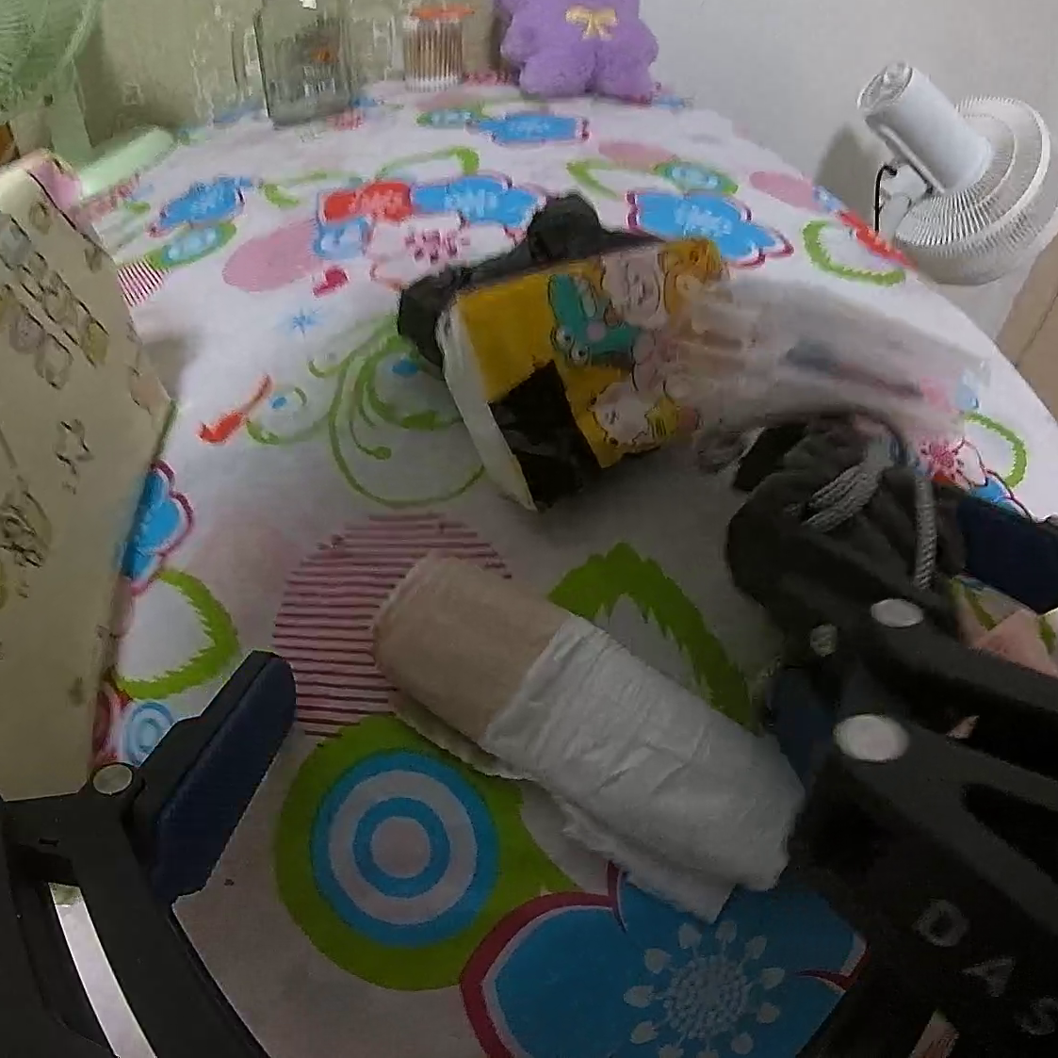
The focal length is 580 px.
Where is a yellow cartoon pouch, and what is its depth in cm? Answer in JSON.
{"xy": [562, 380], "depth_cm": 12.6}
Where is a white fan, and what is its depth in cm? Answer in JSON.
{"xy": [976, 196], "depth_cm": 43.5}
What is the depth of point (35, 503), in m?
0.088
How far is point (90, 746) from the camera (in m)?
0.094
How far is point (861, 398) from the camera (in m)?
0.108
